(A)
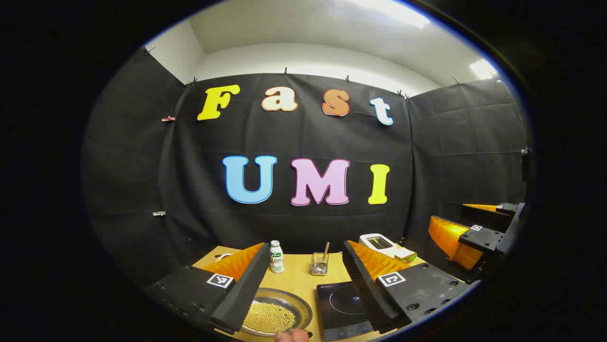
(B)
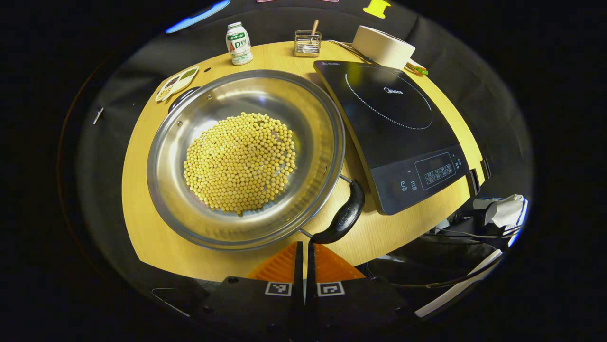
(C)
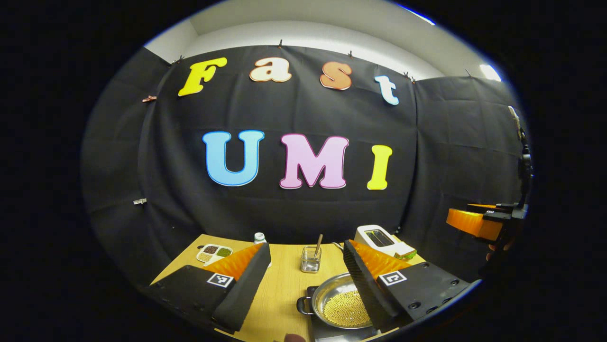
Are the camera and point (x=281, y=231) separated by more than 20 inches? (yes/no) yes
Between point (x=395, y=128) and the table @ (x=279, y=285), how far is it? 43.3 inches or so.
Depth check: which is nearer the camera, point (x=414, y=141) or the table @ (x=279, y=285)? The nearer one is the table @ (x=279, y=285).
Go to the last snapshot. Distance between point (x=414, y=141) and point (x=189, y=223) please It's about 62.4 inches.
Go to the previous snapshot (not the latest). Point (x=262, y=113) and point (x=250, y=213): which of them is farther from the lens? Point (x=262, y=113).
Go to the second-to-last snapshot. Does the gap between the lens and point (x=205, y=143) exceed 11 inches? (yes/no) no
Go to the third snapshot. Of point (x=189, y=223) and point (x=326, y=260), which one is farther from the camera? Point (x=189, y=223), I'd say.
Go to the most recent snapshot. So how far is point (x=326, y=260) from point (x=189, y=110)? approx 44.6 inches
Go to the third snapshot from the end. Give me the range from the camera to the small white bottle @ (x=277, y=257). Estimated at 22.4 inches.
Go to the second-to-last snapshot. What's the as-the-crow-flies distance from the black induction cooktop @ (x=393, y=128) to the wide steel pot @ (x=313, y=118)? Close to 4.9 inches.
